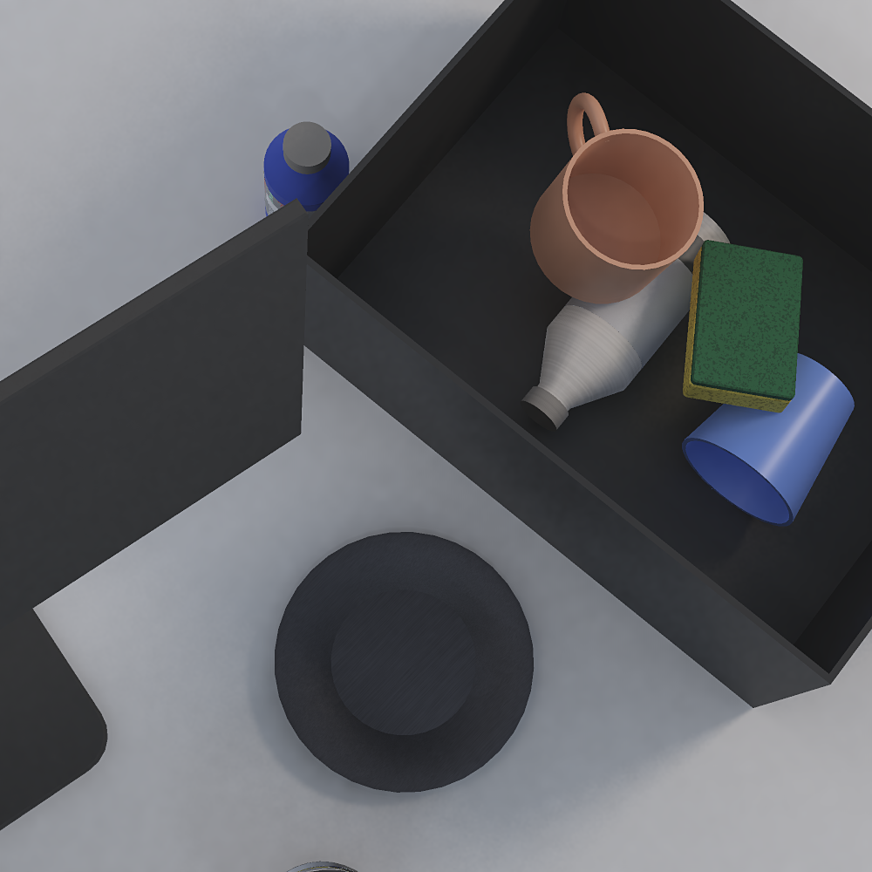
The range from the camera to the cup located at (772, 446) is 111 centimetres.
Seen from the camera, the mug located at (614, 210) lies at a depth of 115 centimetres.
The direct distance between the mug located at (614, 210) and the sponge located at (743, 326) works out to 12 centimetres.
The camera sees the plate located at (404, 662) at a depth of 114 centimetres.
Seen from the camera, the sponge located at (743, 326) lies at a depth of 111 centimetres.
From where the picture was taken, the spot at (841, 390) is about 113 centimetres away.
